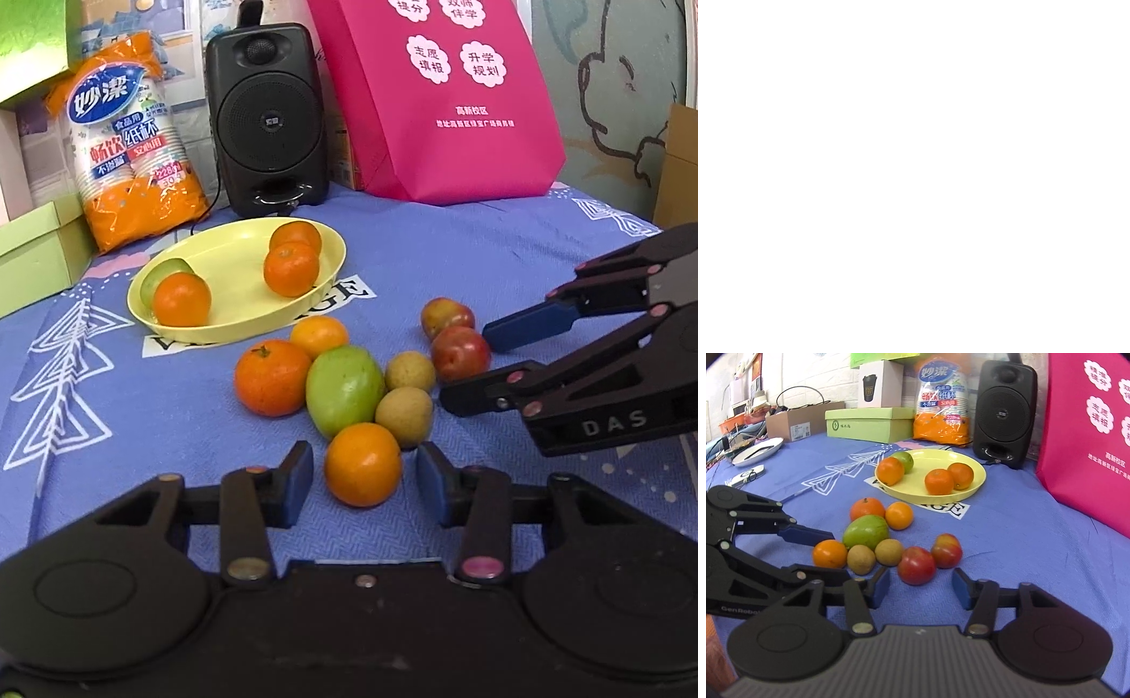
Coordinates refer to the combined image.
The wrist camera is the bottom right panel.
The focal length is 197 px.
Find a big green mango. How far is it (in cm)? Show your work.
Location: (865, 531)
Edges: (844, 530), (889, 533)
Size in the image = √((889 - 844)² + (533 - 530)²) = 45 px
Physical size ≈ 4.4 cm
Depth = focal length · physical size / size in the image = 197 · 4.4 / 45 = 19.3 cm
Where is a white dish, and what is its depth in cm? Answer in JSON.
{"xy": [758, 451], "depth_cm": 50.3}
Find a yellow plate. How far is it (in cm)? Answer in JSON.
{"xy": [971, 493], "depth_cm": 27.0}
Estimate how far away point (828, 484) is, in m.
0.30
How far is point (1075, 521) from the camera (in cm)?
23.7
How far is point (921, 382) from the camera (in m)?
0.41
